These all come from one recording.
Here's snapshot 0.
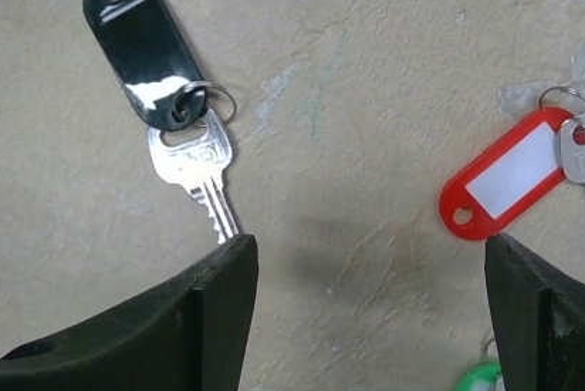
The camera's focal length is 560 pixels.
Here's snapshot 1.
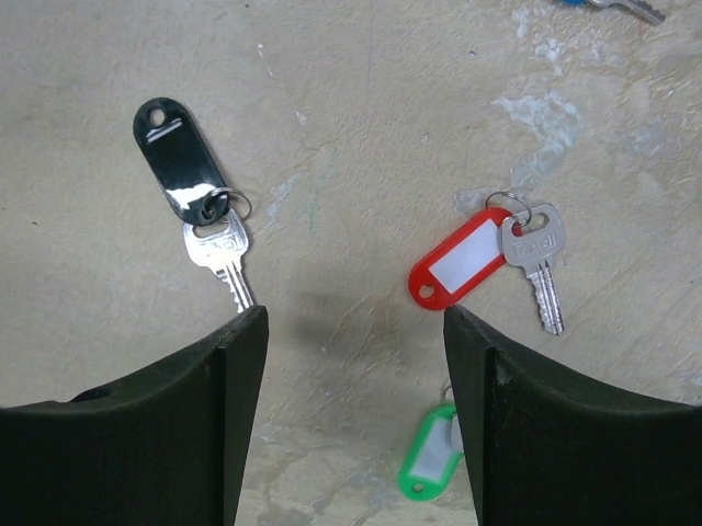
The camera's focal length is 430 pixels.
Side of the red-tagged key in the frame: right.
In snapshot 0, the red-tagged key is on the right.
